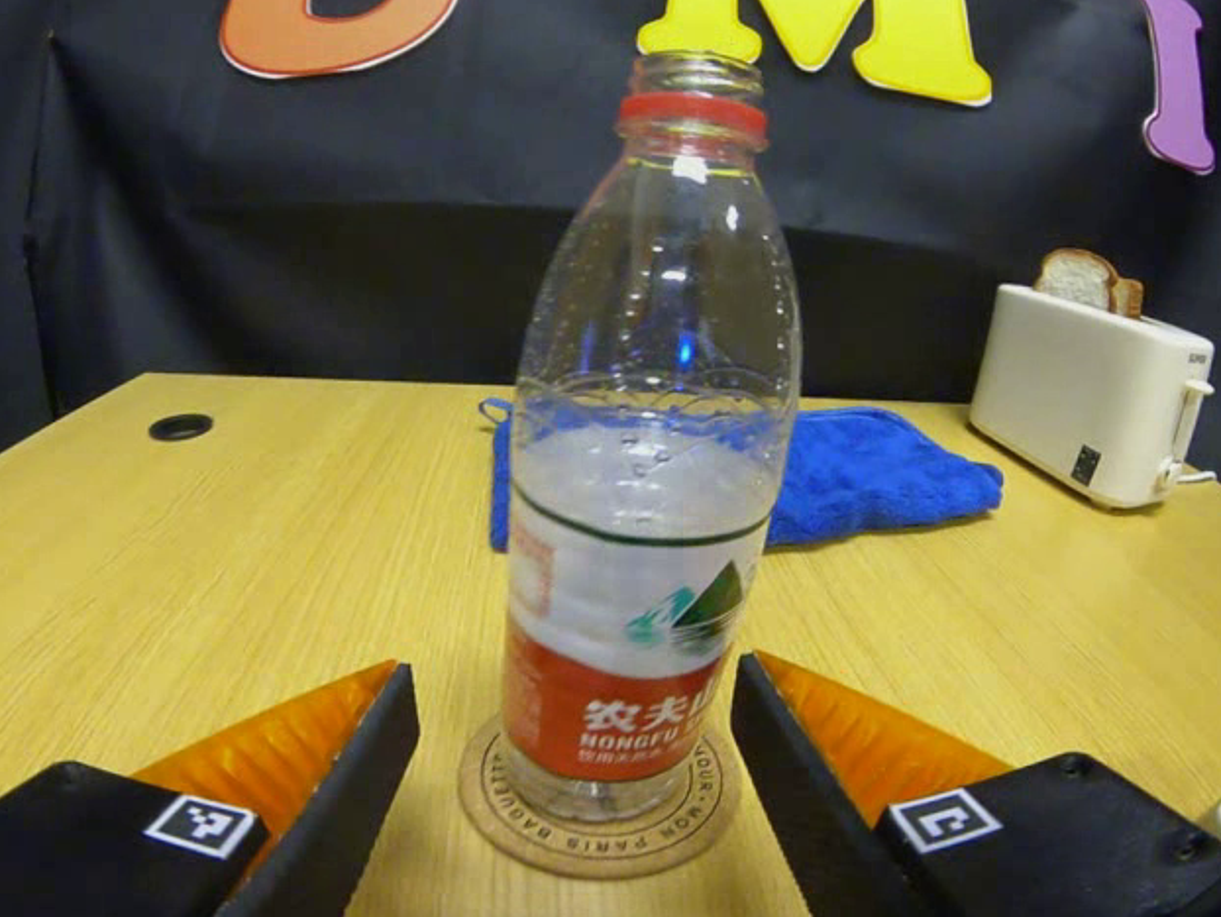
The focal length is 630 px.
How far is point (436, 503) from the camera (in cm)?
33.8
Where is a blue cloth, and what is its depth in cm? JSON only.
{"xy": [872, 478], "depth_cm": 33.3}
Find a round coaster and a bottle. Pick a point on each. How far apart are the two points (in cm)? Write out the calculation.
Round coaster: pixel (583, 851), depth ≈ 13.2 cm
Bottle: pixel (654, 409), depth ≈ 10.2 cm
Gap across the image ≈ 13.5 cm
Depth gap = 13.2 − 10.2 = 3.0 cm
Distance = √(gap across the image² + depth gap²) = √(13.5² + 3.0²) = 13.8 cm
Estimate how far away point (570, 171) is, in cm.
50.5
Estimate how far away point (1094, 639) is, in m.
0.210
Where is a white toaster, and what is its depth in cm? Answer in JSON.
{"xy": [1090, 389], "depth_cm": 35.0}
